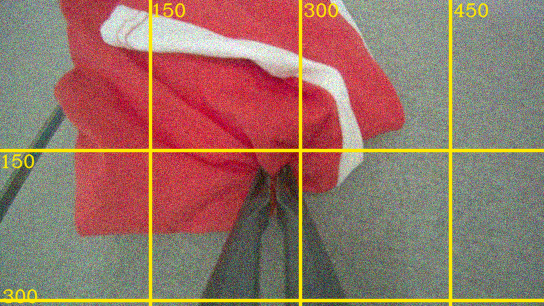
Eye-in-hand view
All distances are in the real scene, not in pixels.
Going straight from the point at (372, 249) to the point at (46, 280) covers 19 cm.
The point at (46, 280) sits 12 cm from the camera.
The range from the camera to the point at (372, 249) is 9 cm.
